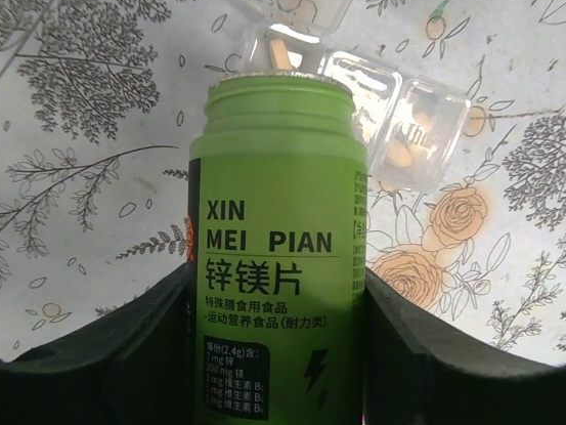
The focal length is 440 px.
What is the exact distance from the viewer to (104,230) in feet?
0.600

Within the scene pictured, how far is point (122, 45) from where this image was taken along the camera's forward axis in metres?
0.161

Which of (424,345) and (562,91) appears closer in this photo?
(424,345)

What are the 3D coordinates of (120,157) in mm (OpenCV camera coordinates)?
(-64, -22, 174)

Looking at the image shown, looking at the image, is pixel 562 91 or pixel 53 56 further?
pixel 562 91

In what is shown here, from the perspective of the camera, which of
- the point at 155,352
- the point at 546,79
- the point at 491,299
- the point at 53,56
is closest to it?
the point at 155,352

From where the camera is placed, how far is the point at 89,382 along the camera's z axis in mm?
64

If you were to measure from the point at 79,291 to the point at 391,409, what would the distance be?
0.488 ft

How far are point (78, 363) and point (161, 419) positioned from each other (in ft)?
0.141

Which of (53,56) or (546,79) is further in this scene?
(546,79)

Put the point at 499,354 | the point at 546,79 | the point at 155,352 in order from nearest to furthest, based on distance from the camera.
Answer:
the point at 499,354
the point at 155,352
the point at 546,79

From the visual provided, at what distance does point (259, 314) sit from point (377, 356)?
0.032 m

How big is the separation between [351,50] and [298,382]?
0.416 feet

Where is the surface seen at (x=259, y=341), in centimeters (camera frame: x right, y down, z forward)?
(-0.5, 2.9, 9.8)

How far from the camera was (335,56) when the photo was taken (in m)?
0.172

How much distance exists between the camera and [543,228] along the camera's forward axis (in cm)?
20.9

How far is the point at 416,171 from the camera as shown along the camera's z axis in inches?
7.54

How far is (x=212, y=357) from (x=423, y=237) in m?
0.131

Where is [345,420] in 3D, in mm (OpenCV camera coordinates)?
(15, 50, 105)

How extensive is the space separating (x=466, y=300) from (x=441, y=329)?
0.465ft

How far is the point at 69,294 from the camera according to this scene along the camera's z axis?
0.190 metres

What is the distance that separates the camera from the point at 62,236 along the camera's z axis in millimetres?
182

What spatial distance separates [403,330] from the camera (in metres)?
0.089
